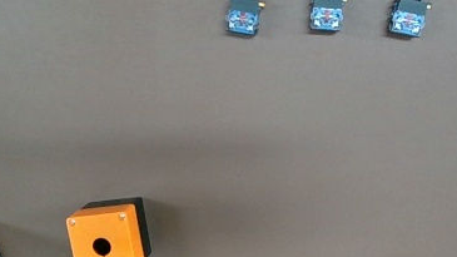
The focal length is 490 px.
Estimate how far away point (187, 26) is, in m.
0.579
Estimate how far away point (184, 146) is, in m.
0.604
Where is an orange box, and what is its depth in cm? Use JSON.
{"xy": [109, 241], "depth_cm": 56.8}
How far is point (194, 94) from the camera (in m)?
0.593
